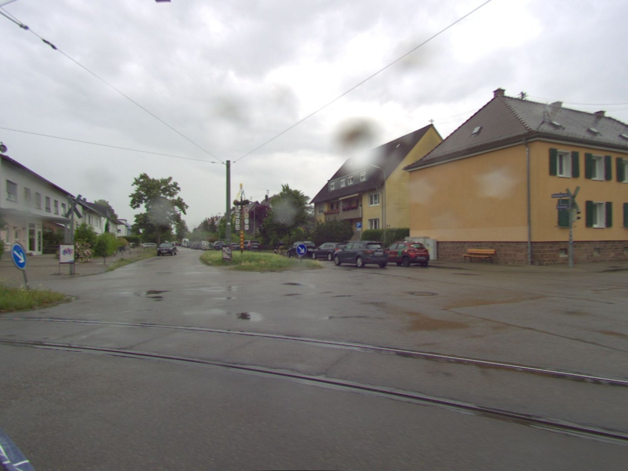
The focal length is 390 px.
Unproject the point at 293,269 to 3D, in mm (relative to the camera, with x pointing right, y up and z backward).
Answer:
(-1036, -1709, -20071)

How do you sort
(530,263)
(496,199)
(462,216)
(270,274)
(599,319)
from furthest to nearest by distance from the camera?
(462,216) > (496,199) > (530,263) > (270,274) > (599,319)

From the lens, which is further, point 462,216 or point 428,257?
point 462,216

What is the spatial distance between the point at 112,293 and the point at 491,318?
67.4 feet

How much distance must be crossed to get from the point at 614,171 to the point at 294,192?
37878 millimetres

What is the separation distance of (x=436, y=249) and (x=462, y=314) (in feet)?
15.3

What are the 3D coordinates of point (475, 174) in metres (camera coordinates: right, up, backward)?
(10.02, 3.67, -24.64)

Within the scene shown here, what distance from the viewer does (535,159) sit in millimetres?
21173

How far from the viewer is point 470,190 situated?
82.0 feet

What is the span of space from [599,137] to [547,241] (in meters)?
9.75

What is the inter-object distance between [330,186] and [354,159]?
23.2 ft

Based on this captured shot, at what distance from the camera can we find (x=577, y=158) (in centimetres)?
2245

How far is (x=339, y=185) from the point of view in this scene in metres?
50.7

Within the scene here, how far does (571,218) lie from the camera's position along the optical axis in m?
20.3

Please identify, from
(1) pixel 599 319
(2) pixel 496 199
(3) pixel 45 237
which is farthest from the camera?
(3) pixel 45 237

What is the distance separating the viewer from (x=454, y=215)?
26.2m

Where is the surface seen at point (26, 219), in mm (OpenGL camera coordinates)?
(-22849, 1182, -30252)

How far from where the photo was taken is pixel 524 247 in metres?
21.9

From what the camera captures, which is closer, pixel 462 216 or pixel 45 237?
pixel 462 216

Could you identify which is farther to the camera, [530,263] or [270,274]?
[530,263]

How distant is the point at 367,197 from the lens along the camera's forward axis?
1707 inches

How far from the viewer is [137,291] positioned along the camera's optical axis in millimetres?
11825

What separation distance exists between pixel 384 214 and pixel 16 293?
113ft
